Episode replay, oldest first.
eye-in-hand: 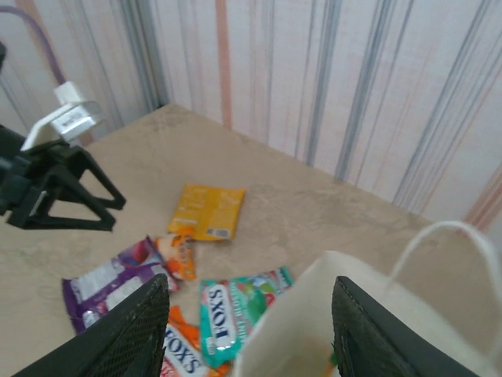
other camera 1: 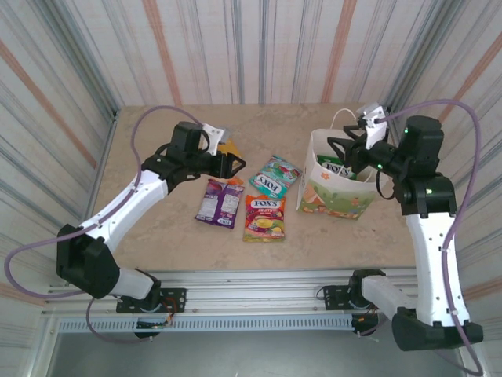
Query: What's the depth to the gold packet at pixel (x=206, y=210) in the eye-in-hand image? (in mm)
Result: 631
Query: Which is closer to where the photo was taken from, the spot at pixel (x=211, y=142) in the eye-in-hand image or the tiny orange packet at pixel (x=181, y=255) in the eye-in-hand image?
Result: tiny orange packet at pixel (x=181, y=255) in the eye-in-hand image
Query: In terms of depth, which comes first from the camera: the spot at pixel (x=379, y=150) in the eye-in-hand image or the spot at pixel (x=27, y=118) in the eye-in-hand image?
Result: spot at pixel (x=379, y=150) in the eye-in-hand image
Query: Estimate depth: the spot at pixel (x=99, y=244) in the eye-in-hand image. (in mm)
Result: 595
